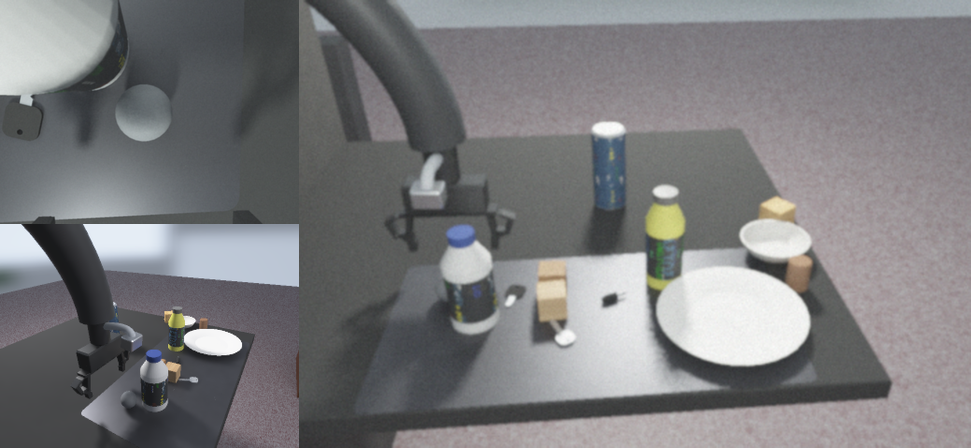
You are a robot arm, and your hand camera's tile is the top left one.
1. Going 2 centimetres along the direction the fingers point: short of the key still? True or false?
True.
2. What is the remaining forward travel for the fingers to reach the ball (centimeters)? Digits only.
0.5
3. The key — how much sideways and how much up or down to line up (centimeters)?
left: 8.3; up: 5.3
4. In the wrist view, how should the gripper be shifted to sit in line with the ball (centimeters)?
left: 0.0; up: 6.2
